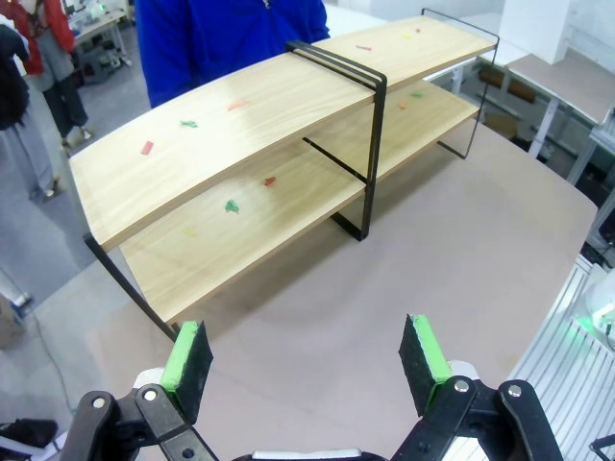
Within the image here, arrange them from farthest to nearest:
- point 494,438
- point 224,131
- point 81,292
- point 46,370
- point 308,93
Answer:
point 81,292 > point 46,370 > point 308,93 > point 224,131 > point 494,438

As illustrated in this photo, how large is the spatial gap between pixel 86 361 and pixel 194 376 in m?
1.659

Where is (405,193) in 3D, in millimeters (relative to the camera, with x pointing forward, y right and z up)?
(789, 231, 99)

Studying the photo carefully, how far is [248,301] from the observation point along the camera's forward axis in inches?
25.19

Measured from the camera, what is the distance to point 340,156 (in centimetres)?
63.8

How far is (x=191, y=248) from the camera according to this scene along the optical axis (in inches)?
20.70

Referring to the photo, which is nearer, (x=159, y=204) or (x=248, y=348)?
(x=159, y=204)

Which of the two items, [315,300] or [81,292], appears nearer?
[315,300]

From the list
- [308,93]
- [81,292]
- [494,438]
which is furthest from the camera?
[81,292]

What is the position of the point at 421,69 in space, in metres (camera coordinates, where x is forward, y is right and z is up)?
(0.490, 0.181, 0.263)

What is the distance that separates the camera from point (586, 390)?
0.586 metres

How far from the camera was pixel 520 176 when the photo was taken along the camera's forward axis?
0.817 meters

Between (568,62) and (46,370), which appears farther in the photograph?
(568,62)

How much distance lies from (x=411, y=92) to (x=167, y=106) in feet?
1.898

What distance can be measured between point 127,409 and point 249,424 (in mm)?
487

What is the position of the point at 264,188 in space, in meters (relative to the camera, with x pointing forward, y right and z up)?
(0.597, -0.074, 0.081)

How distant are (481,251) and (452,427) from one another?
692mm

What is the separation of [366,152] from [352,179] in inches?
3.14

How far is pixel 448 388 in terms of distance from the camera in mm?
92

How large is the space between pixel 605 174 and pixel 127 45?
5.049 meters

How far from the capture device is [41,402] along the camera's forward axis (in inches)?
46.64

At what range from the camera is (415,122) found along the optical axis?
69.5cm

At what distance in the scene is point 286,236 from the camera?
53.0cm
